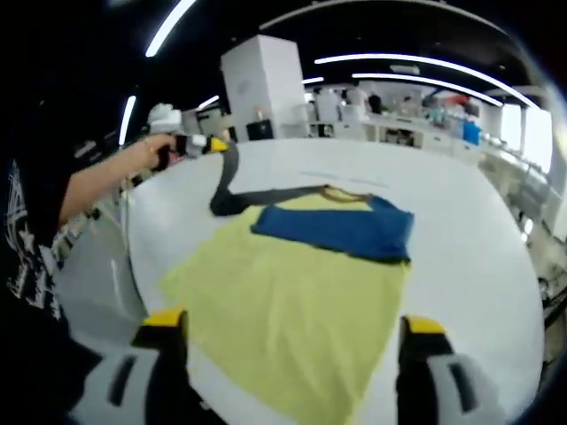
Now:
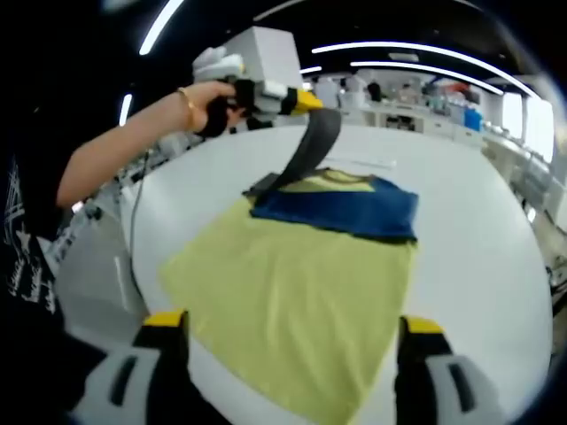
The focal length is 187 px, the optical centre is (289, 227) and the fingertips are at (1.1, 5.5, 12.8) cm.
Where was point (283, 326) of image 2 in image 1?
[282, 339]
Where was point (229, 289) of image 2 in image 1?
[229, 302]
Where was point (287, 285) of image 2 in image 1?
[286, 301]
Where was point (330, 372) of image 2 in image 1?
[325, 382]
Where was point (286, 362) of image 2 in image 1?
[284, 372]
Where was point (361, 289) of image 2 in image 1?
[356, 308]
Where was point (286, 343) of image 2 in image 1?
[284, 354]
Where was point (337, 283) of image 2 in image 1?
[333, 301]
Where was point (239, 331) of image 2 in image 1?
[239, 342]
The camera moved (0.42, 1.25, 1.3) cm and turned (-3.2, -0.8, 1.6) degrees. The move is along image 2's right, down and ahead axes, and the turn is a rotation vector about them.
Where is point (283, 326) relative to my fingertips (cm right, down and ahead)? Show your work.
Same point in image 1: (282, 339)
Lens distortion: too large to triangulate
Depth by eye ≈ 17.7 cm
Right of the camera ≈ -0.6 cm
Down from the camera ≈ 10.4 cm
Offset = (right, down, depth) − fingertips = (-0.6, 10.4, 17.7) − (1.1, 5.5, 12.8) = (-1.7, 4.9, 4.9) cm
Would closing now pinch that exact spot? no
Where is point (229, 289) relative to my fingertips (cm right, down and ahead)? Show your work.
Same point in image 1: (229, 302)
Lens distortion: small
Without the rotation = (229, 302) rotated by (3.2, 0.8, -1.6) degrees = (235, 291)
Parallax in x = 235 − 229 = 6 px, too small to triangulate
Depth by eye ≈ 23.0 cm
Right of the camera ≈ -8.1 cm
Down from the camera ≈ 8.2 cm
Offset = (right, down, depth) − fingertips = (-8.1, 8.2, 23.0) − (1.1, 5.5, 12.8) = (-9.2, 2.7, 10.2) cm
Would closing now pinch that exact spot? no
